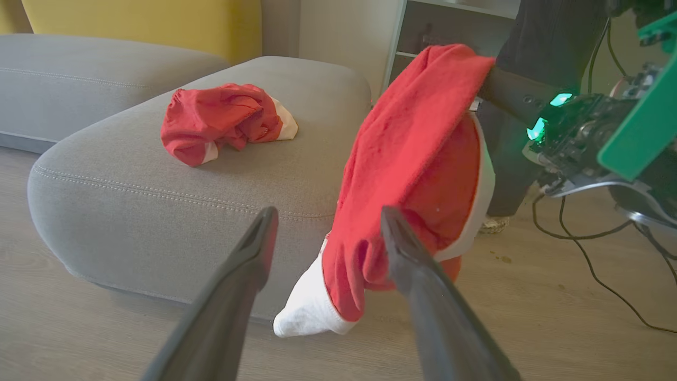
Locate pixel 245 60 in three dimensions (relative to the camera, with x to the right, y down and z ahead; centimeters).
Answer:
(-40.4, -55.1, 115.2)

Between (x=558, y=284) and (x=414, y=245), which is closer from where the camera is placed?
(x=414, y=245)

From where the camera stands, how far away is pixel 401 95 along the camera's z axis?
0.16 metres

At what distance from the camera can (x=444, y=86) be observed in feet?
0.48

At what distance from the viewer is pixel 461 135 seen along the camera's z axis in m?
0.15

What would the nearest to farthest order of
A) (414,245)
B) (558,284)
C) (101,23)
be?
(414,245) → (558,284) → (101,23)

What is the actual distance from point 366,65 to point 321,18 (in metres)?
0.35

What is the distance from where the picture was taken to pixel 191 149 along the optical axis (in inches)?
14.10

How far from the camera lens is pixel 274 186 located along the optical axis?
14.92 inches

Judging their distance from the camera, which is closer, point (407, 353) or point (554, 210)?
point (407, 353)

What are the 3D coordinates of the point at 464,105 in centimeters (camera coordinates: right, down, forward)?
(6.8, -4.1, 13.6)

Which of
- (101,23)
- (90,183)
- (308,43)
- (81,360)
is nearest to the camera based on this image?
(90,183)

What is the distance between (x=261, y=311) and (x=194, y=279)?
12.4cm

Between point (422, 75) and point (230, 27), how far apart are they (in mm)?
1153

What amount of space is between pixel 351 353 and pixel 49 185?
0.61m

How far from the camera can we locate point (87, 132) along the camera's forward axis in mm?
435

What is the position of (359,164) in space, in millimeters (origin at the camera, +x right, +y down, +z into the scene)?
(16, -12, 175)

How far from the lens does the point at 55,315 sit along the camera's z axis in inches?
19.74

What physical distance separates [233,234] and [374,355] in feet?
1.33

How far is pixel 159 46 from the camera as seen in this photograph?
1.07m

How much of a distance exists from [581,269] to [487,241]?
316mm

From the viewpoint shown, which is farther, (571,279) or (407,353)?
(571,279)

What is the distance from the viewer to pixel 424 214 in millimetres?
163
